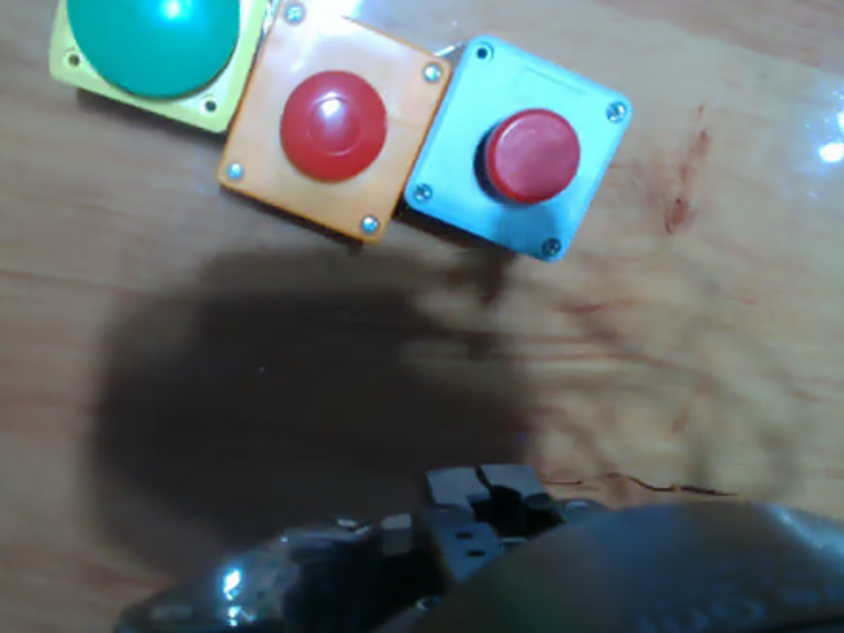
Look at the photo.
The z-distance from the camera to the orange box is 13 inches.
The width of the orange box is 3 inches.
